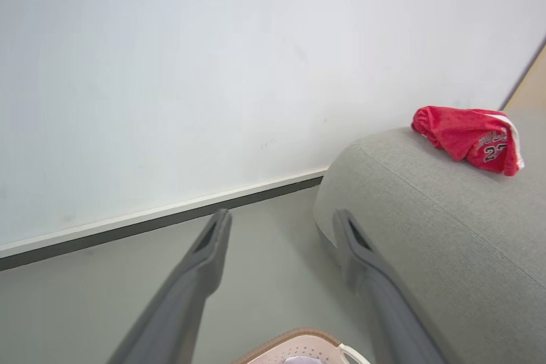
Q: For a 7 inches opening, is the crumpled red garment at (472, 137) narrow enough?
A. No
B. Yes
A: B
Q: From end to end, how long is the crumpled red garment at (472, 137)?
A. 10.7 inches
B. 7.3 inches
C. 5.0 inches
D. 15.6 inches
A: B
Q: Can you tell how far the crumpled red garment at (472, 137) is from the camera?
A. 16.2 inches
B. 9.1 inches
C. 5.2 inches
D. 28.6 inches
A: A
Q: Tell me the distance between the camera and the grey seat at (462, 248).
A. 14.5 inches
B. 7.0 inches
A: A
Q: what is distance between the grey seat at (462, 248) and the crumpled red garment at (472, 137)
A. 4.4 inches
B. 7.4 inches
C. 2.6 inches
D. 12.4 inches
A: B
